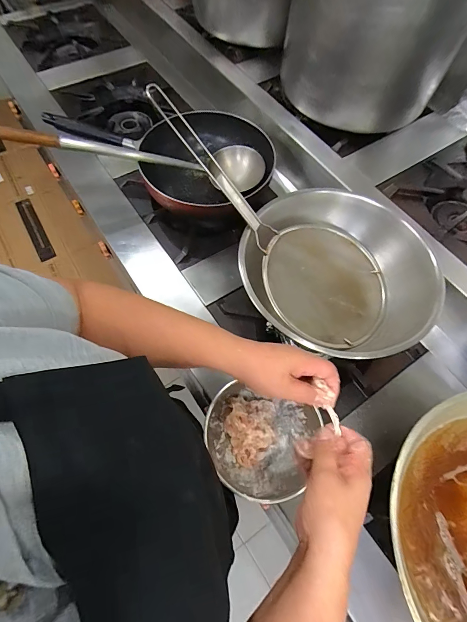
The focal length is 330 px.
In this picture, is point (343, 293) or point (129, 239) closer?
point (343, 293)

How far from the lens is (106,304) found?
0.37 m

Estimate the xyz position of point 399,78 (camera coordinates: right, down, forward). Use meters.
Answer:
(0.316, -0.444, 0.634)

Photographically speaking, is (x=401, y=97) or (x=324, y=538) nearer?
(x=324, y=538)

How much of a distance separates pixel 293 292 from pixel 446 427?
0.31m

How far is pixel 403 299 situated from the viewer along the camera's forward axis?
547 mm

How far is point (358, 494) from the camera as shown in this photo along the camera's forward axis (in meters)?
0.31

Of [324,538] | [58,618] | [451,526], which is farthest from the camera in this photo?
[451,526]

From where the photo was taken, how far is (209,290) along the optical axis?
65.1 centimetres

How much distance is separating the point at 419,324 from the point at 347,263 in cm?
18.4

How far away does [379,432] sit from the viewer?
554 mm

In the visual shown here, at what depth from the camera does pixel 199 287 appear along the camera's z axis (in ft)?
2.15

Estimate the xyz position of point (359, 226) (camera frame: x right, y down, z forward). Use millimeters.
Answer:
(222, -149, 589)

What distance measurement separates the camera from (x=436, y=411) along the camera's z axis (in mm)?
465

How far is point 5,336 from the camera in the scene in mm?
204

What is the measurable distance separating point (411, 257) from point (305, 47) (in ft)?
1.67

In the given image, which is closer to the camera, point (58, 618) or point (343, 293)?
point (58, 618)

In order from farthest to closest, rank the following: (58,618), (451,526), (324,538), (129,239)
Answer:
(129,239), (451,526), (324,538), (58,618)

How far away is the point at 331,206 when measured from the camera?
595 millimetres

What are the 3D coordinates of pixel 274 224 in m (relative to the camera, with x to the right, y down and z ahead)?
(0.075, -0.160, 0.611)

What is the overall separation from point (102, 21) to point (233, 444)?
53.59 inches

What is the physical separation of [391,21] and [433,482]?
2.378 ft

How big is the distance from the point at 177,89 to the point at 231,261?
722 mm
